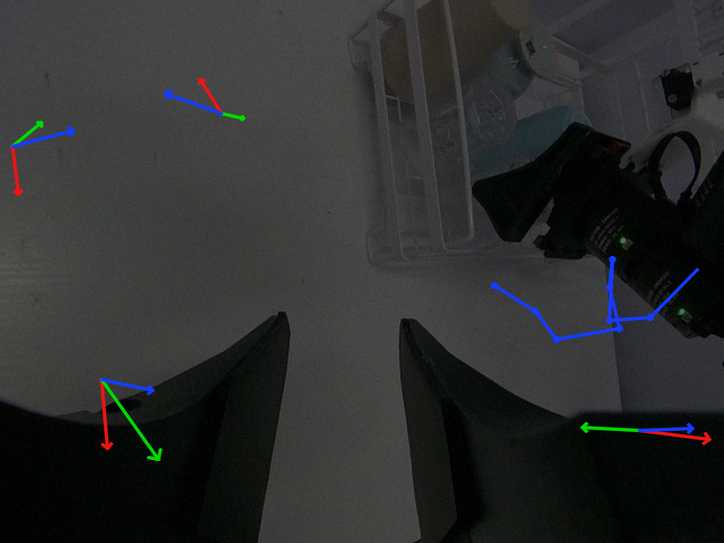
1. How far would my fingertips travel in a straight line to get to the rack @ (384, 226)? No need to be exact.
0.34 m
